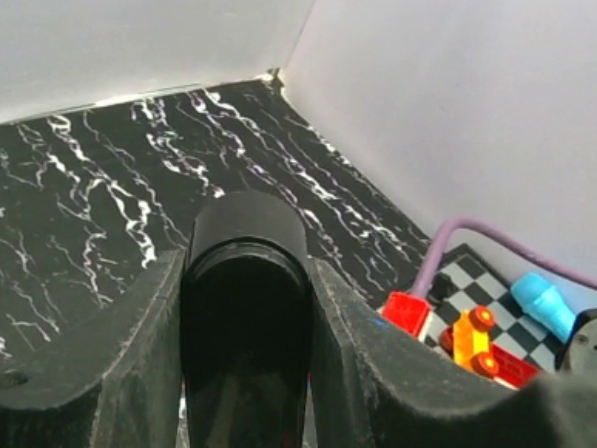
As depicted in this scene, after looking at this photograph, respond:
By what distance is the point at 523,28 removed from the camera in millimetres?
754

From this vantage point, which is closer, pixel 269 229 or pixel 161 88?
pixel 269 229

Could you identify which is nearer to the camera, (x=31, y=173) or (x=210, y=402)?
(x=210, y=402)

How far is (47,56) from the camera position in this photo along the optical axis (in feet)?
2.336

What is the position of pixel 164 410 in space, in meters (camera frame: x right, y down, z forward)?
(-0.025, 0.034, 0.112)

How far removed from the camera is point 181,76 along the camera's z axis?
0.902 meters

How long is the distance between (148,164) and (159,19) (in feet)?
0.664

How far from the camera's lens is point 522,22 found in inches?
29.69

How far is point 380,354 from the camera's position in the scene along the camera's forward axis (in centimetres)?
8.8

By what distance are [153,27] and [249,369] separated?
0.751 meters

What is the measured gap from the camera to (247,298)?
0.404 feet

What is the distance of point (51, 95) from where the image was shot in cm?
75.6

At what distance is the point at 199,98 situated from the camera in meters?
0.908

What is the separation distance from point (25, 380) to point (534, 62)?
0.786 m

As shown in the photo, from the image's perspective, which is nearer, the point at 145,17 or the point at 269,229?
the point at 269,229

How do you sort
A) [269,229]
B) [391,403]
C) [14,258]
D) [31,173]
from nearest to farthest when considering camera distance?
[391,403] → [269,229] → [14,258] → [31,173]

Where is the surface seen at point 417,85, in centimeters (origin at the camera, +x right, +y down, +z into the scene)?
(16.9, -19.8, 87.1)

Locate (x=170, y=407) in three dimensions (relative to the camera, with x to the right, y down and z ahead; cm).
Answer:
(-2.6, 3.7, 12.1)

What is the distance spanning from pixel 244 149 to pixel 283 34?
24.8 centimetres

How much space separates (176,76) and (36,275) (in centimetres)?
41.9

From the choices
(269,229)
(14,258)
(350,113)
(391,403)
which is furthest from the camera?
(350,113)

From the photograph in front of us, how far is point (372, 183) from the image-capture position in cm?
92.6

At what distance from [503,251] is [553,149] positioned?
6.09 inches
